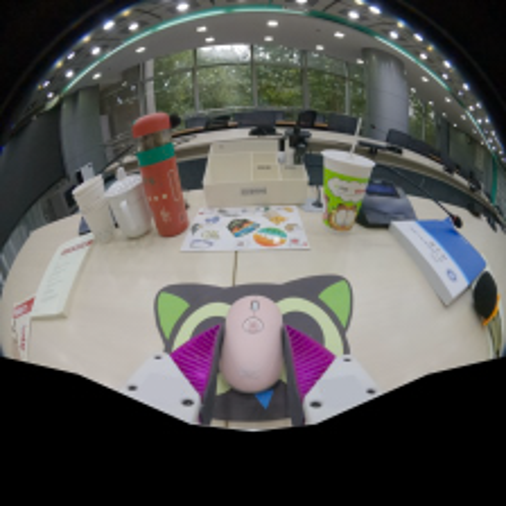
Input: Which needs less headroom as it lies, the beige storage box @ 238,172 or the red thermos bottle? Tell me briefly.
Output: It's the beige storage box.
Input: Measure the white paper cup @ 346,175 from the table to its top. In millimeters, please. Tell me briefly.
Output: I'd say 133 millimeters.
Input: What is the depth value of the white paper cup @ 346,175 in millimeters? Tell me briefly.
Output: I'd estimate 253 millimeters.
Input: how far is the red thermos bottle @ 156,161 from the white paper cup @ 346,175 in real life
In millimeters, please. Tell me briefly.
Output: Looks like 289 millimeters.
